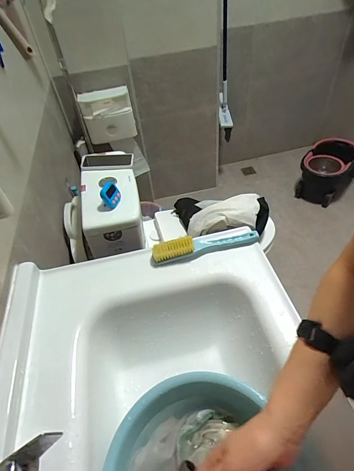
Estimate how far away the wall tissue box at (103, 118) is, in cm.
144.1
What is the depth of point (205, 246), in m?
0.614
